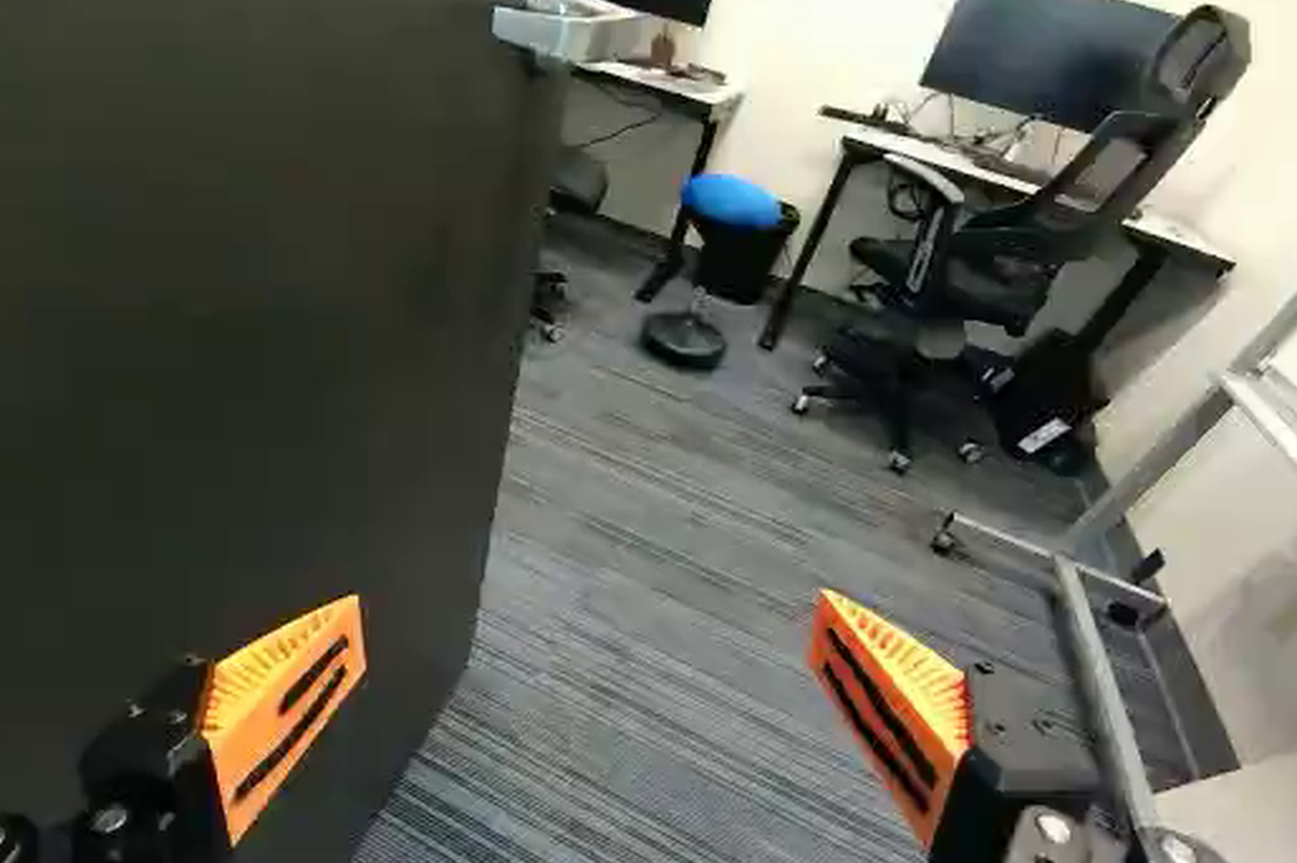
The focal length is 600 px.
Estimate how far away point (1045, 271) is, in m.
1.720
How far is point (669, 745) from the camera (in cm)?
108.3
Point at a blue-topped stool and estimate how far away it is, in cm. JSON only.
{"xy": [733, 203], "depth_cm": 176.9}
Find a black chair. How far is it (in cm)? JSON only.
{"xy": [967, 256], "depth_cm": 164.7}
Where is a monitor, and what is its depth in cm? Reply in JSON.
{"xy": [1045, 41], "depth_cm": 179.0}
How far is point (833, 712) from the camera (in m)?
1.196
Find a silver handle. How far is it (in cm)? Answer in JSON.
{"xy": [566, 21], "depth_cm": 36.1}
